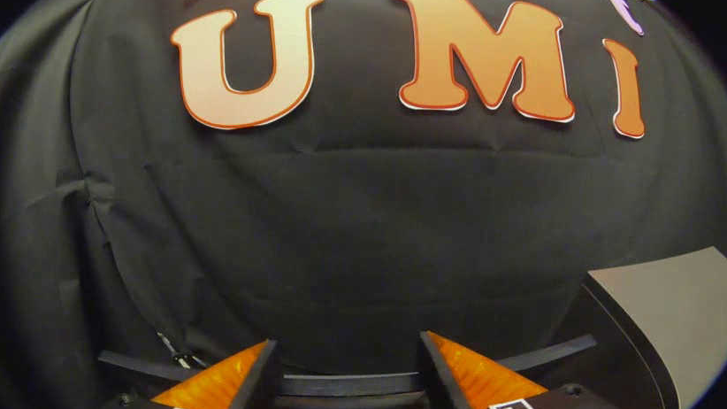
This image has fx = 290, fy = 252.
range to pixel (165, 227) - 55.4 centimeters
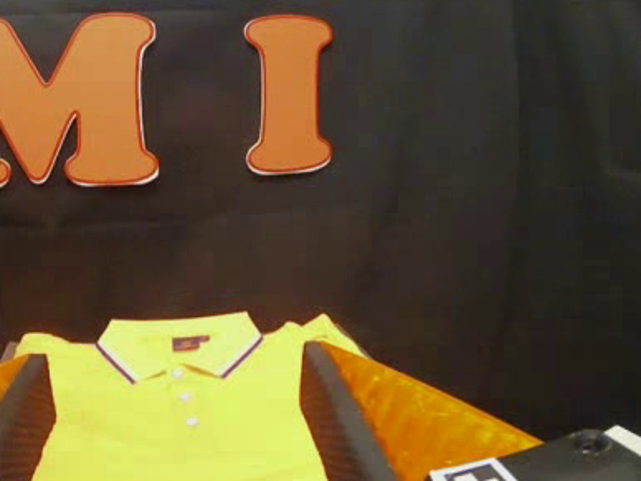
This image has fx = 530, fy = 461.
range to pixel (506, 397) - 123.7 centimeters
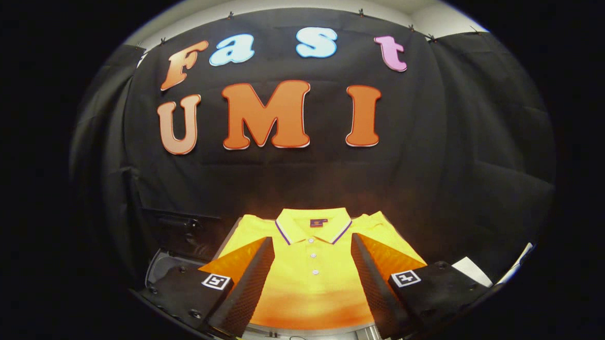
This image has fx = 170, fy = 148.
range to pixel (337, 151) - 71.4 centimeters
